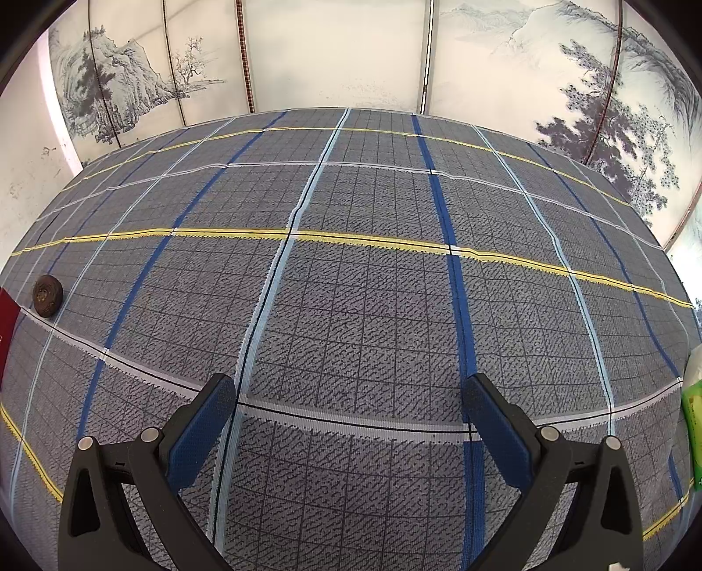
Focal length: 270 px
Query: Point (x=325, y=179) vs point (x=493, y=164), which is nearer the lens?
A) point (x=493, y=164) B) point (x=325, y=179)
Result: B)
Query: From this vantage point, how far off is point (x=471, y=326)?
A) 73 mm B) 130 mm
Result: B)
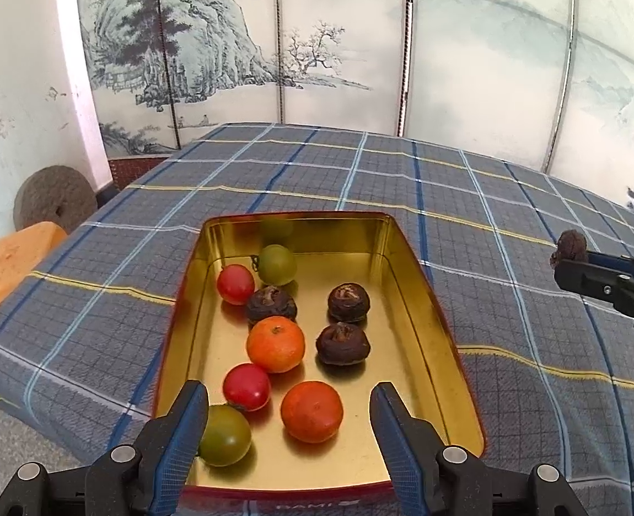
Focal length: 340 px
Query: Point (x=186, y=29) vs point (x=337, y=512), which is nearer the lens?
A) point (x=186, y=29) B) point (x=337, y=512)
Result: B)
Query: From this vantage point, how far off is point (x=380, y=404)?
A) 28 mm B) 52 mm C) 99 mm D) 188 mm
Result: C)
